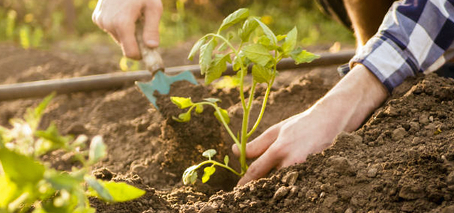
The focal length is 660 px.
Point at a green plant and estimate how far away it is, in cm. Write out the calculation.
Position in the image: (240, 61)
Edge pixels: (194, 182), (260, 21)
Span in pixels = √((260 - 194)² + (182 - 21)²) = 174 px
True span ≈ 25.3 cm
Depth = focal length · true span / span in pixels = 660 · 25.3 / 174 = 96.0 cm
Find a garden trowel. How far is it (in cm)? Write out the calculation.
Position in the image: (157, 70)
Edge pixels: (135, 25), (168, 93)
Span in pixels = √((168 - 135)² + (93 - 25)²) = 76 px
True span ≈ 14.5 cm
Depth = focal length · true span / span in pixels = 660 · 14.5 / 76 = 125.9 cm
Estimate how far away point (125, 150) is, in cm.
126.2
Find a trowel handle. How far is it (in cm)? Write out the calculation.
Position in the image: (148, 52)
Edge pixels: (135, 23), (157, 71)
Span in pixels = √((157 - 135)² + (71 - 23)²) = 53 px
True span ≈ 10.0 cm
Depth = focal length · true span / span in pixels = 660 · 10.0 / 53 = 124.5 cm
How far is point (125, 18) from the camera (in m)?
1.201
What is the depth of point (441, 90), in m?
0.988
